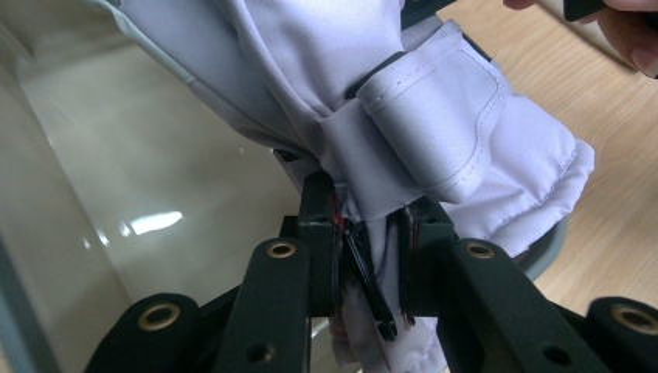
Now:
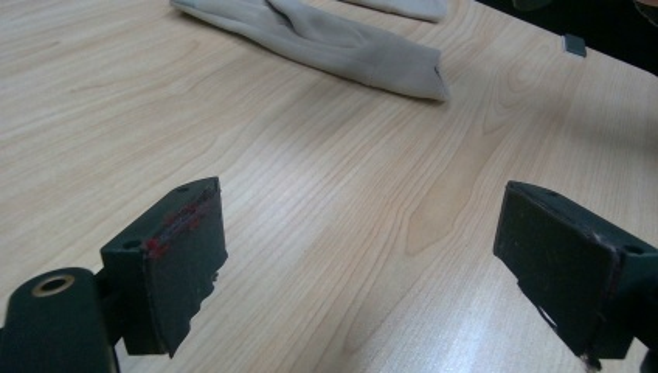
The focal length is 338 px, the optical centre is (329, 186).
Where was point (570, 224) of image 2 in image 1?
on the gripper
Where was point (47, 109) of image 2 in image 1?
out of view
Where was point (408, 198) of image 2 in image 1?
[609, 124]
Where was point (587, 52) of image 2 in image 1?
out of view
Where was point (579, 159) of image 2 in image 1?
out of view
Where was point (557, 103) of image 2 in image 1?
out of view
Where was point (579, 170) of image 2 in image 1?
out of view
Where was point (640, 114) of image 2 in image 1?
out of view
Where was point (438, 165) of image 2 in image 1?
[630, 109]
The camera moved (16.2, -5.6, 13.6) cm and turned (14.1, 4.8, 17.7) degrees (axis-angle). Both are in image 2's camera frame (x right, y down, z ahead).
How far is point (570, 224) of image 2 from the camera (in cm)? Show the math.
Match in image 1: it moves with the camera, so can't triangulate
Estimated depth: about 7.2 cm
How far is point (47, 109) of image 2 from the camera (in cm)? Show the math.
Match in image 1: out of view, so can't triangulate
Estimated depth: about 20.1 cm
